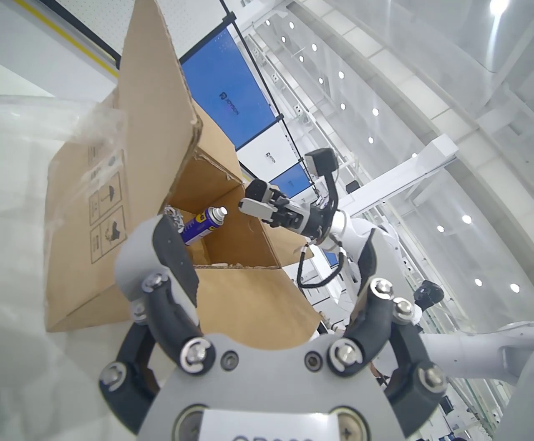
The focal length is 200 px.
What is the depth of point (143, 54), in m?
0.147
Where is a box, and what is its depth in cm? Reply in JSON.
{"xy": [104, 218], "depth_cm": 17.1}
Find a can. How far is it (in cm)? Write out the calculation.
Position in the image: (204, 223)
Edges: (197, 214), (210, 233)
Span in the image = √((210 - 197)² + (233 - 214)²) = 23 px
Physical span ≈ 4.5 cm
Depth = focal length · physical span / span in the image = 200 · 4.5 / 23 = 39.1 cm
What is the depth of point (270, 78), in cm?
576.2
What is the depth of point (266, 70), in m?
5.800
